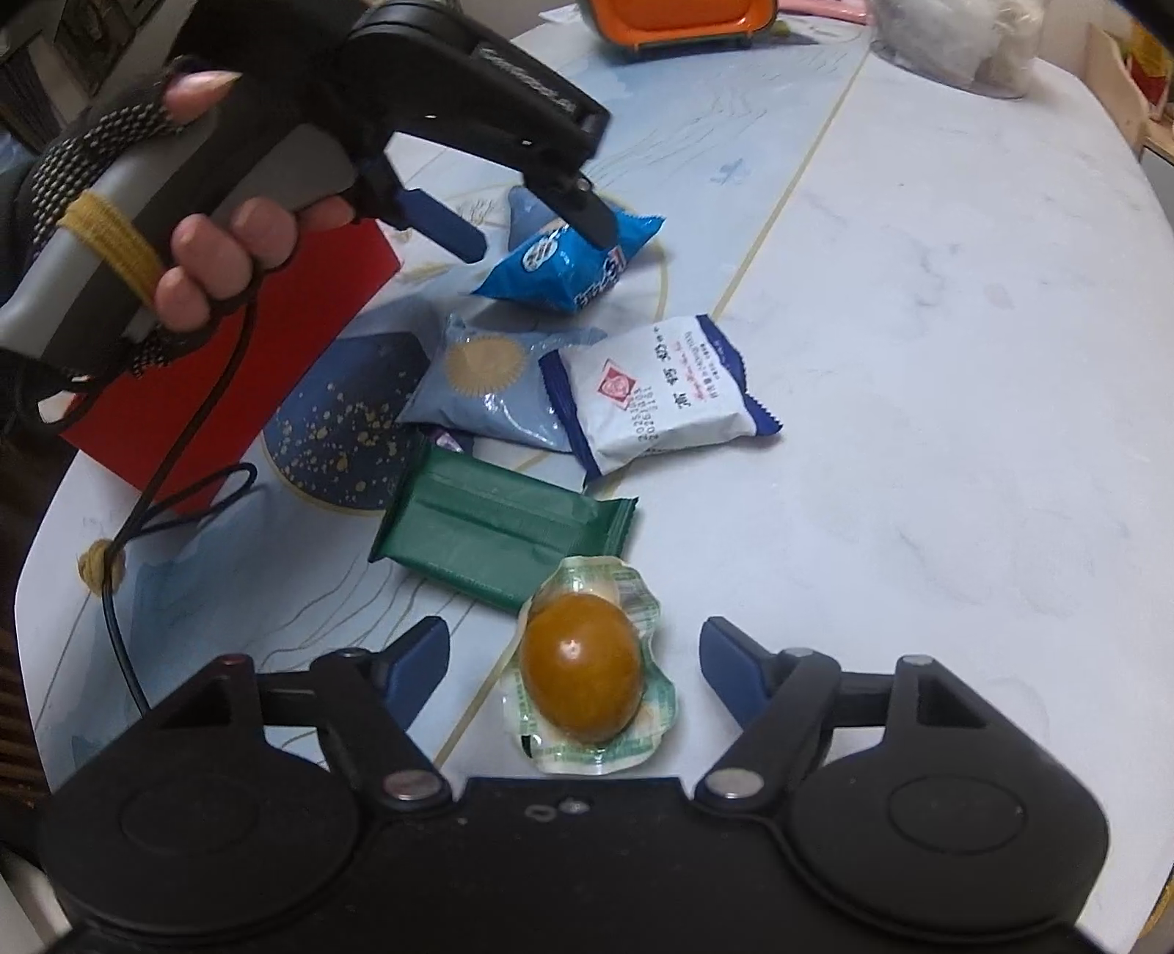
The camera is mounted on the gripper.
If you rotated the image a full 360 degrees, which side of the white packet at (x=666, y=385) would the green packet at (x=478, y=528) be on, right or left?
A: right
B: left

B

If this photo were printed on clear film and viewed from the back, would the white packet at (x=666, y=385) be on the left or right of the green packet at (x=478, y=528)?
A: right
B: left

B

